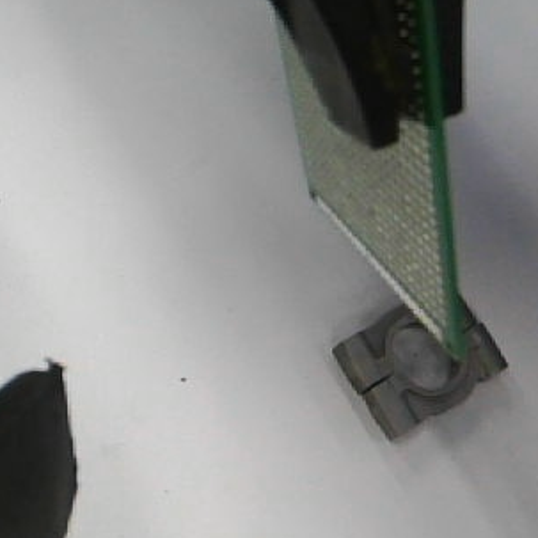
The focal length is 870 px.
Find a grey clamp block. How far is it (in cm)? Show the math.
Pixel: (391, 361)
Endpoints: (391, 313), (450, 407)
Span in the image = √((450 - 391)² + (407 - 313)²) = 111 px
Physical span ≈ 3.8 cm
Distance = focal length · physical span / span in the image = 870 · 3.8 / 111 = 29.8 cm
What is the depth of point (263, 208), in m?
0.327
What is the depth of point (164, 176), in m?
0.324
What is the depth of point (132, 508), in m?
0.276
